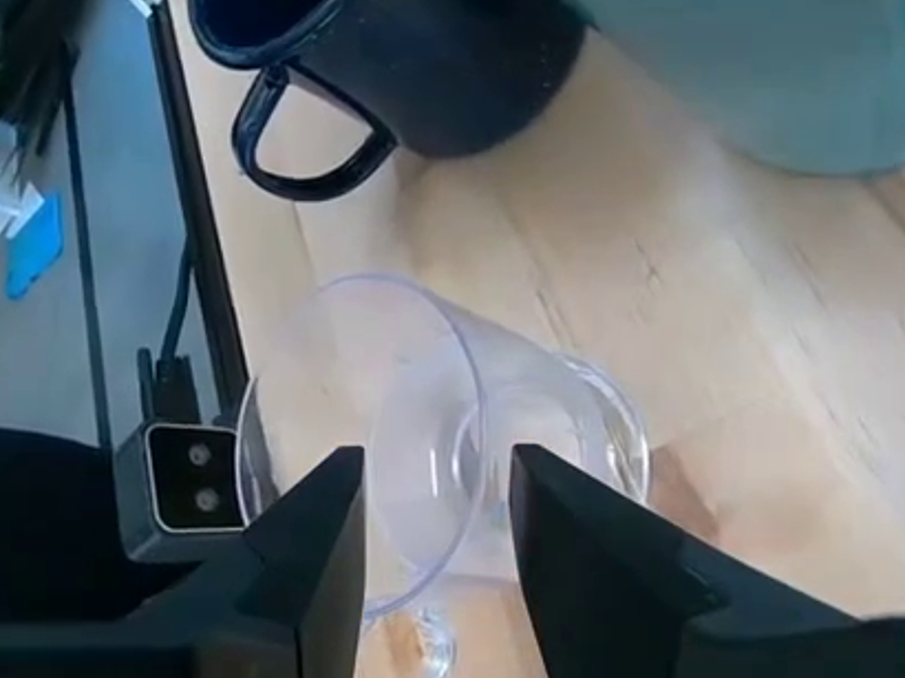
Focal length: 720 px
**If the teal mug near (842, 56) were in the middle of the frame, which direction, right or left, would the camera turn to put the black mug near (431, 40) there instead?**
left

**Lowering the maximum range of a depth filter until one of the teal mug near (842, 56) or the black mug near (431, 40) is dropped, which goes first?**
the black mug

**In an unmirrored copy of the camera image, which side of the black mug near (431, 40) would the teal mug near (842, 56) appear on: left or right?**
right

